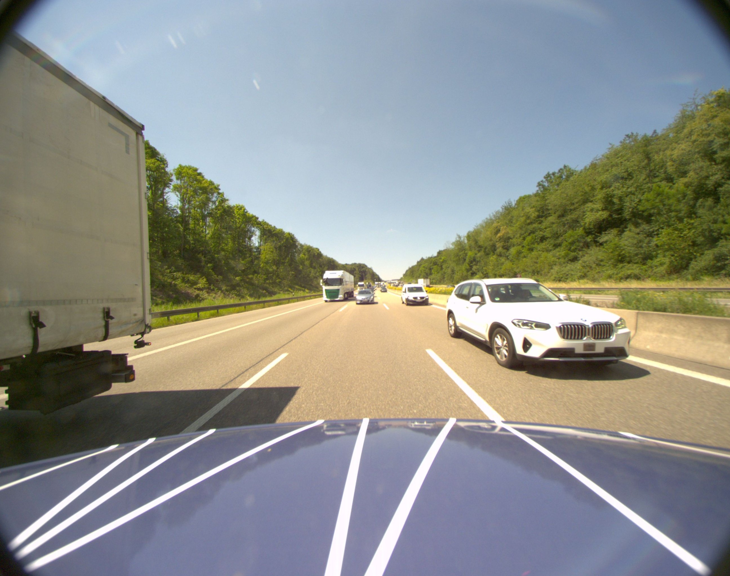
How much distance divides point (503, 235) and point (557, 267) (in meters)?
32.3

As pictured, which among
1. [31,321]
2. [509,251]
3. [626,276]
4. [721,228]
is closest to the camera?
[31,321]

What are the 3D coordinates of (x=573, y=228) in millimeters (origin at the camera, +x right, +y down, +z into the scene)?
(42401, -12749, 52383)

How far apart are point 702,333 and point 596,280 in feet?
149

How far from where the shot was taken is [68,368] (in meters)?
3.07

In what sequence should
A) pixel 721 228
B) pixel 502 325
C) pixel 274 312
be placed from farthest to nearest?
pixel 721 228 > pixel 274 312 > pixel 502 325

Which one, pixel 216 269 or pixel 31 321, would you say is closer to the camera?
pixel 31 321

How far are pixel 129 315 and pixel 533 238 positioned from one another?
71465 mm

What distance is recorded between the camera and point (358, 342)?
312 inches

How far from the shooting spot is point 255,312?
68.8 feet

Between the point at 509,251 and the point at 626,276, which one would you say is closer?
the point at 626,276

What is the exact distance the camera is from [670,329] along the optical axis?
503 cm

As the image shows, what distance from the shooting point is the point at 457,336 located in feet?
27.7

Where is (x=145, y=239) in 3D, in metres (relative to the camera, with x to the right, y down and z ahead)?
(-3.18, -0.74, 3.70)

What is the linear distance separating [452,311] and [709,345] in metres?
4.56

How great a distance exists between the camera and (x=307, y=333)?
9.84m

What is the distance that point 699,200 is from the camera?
28.0 m

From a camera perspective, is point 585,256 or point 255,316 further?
point 585,256

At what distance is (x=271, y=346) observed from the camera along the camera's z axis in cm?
790

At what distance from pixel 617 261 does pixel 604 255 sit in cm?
493

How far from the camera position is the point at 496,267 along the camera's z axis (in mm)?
70340

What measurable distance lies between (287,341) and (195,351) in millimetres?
2597

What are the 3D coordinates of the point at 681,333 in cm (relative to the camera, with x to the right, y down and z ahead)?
(599, 81, 487)
